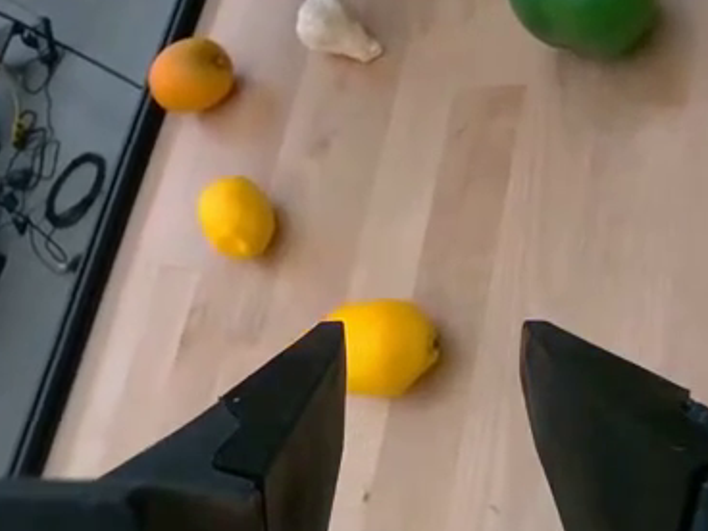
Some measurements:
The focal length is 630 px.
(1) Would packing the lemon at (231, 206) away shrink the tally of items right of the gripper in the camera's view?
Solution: no
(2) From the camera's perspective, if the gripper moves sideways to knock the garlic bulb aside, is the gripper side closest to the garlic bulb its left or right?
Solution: left
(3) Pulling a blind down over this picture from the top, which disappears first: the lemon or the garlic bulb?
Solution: the garlic bulb
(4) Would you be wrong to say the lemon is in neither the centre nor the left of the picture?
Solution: yes
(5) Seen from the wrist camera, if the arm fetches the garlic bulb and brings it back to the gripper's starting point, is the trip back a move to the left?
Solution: no
